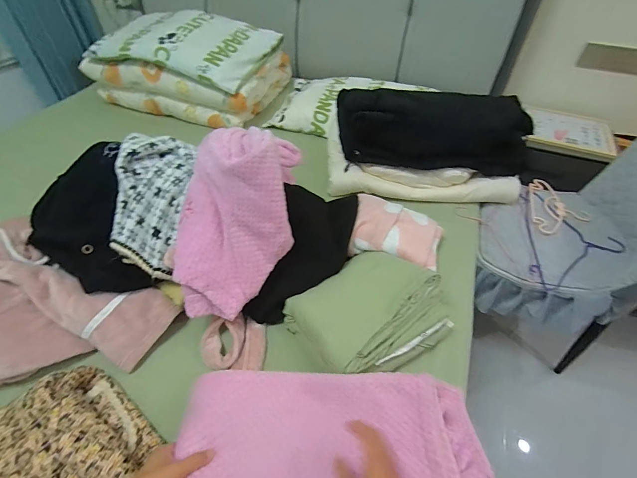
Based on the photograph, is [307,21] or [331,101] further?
[307,21]

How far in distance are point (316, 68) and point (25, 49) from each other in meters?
1.693

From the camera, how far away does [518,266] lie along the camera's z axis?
827 mm

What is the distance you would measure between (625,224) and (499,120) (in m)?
0.448

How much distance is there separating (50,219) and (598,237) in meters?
1.390

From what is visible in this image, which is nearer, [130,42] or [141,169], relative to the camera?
[141,169]

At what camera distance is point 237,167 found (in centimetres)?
55.8

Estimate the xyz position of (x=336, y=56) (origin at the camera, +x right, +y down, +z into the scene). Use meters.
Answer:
(0.081, -0.815, 1.430)

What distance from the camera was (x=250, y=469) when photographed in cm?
44.8

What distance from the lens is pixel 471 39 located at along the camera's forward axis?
123.0 centimetres

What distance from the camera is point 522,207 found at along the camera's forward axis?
95.4 centimetres

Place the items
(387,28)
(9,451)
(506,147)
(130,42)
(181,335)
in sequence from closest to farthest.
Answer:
1. (9,451)
2. (181,335)
3. (506,147)
4. (130,42)
5. (387,28)

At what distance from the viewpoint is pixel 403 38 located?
129.3cm

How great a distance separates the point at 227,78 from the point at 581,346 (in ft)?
4.618

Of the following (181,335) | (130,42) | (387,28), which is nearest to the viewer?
(181,335)

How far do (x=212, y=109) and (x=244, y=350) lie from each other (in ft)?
3.124

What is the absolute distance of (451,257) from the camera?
2.676 ft

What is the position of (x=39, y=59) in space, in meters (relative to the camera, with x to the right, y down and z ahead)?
(-1.632, -1.052, 1.877)

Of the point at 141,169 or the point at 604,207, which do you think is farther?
the point at 604,207

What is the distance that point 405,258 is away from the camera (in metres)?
0.733

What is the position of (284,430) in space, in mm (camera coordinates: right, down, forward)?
(-52, 292, 490)

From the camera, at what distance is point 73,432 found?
47.1 centimetres

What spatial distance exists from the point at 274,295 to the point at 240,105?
794 mm
